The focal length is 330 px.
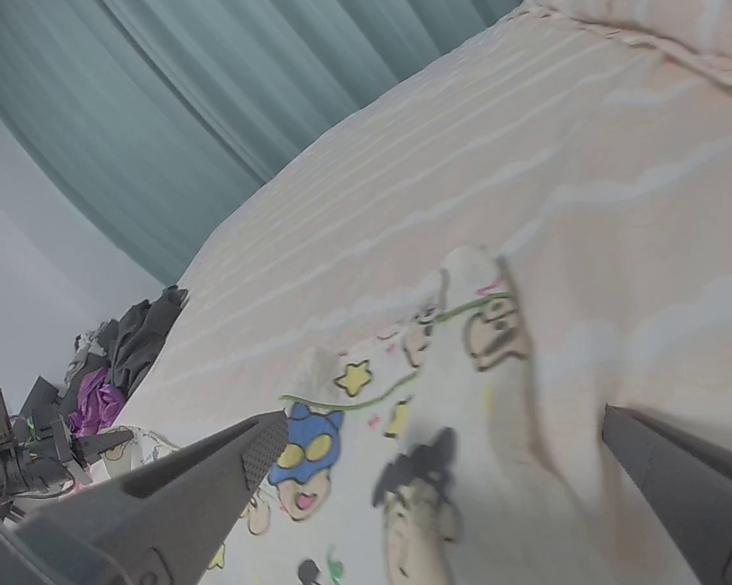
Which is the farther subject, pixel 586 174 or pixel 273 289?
pixel 273 289

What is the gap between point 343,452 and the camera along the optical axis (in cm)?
16.1

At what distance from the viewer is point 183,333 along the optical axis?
0.609 m

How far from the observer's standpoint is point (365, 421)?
164 millimetres

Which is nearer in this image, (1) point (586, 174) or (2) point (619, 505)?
(2) point (619, 505)

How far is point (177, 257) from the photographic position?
2.263 metres

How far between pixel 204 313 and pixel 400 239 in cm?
45.6

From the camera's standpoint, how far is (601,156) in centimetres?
14.8

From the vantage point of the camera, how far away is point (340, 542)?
129 millimetres

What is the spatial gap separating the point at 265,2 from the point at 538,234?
1.489 m

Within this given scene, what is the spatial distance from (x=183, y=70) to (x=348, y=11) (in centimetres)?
84.1

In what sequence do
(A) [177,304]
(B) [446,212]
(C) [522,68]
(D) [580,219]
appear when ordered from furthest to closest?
(A) [177,304] → (C) [522,68] → (B) [446,212] → (D) [580,219]

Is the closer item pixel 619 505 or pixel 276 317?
pixel 619 505

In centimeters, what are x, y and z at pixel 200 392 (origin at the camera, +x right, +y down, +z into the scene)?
(-18.5, 11.1, 36.1)

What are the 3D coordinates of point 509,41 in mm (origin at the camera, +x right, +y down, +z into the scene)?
(230, -431, 438)

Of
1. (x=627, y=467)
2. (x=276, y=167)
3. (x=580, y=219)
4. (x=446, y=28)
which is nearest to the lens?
(x=627, y=467)

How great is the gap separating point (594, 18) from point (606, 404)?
42.2 cm

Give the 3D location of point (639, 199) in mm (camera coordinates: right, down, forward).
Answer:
(123, -40, 115)

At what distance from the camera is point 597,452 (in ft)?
0.269

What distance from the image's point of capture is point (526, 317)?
13.0 cm

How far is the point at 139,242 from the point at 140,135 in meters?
0.910

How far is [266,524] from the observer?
168mm

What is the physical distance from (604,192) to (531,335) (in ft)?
0.276
